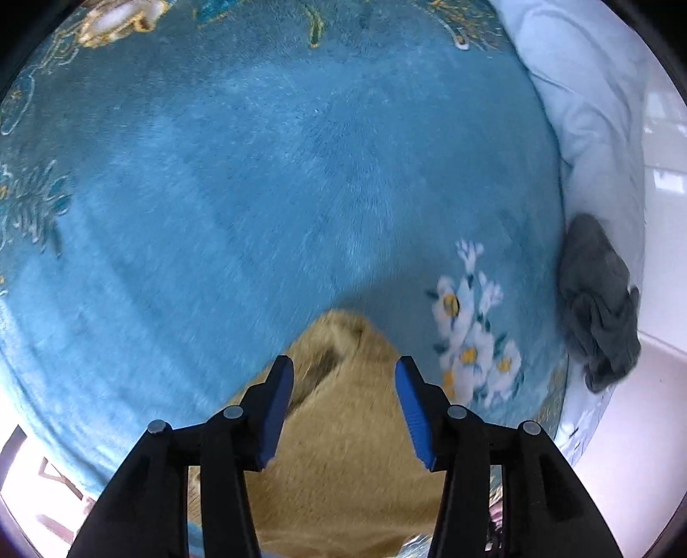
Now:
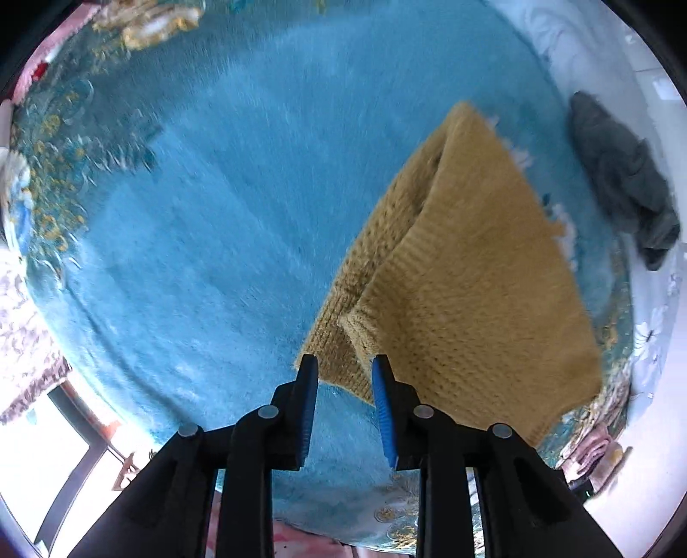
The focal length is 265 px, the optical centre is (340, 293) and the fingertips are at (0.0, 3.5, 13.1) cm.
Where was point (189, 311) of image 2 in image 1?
[104, 414]
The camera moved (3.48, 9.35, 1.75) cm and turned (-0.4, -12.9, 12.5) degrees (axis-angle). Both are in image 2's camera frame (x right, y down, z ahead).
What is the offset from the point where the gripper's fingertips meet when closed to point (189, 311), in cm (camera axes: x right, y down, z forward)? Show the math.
Match in image 1: (104, 414)
Lens distortion: too large to triangulate
Depth ≈ 17.4 cm
Right of the camera ≈ -11.3 cm
Down from the camera ≈ 1.3 cm
Offset = (right, down, depth) - fingertips = (-11.3, 1.3, 17.4) - (0.0, 3.5, 13.1) = (-11.3, -2.2, 4.3) cm
Would the fingertips close on that exact spot? no
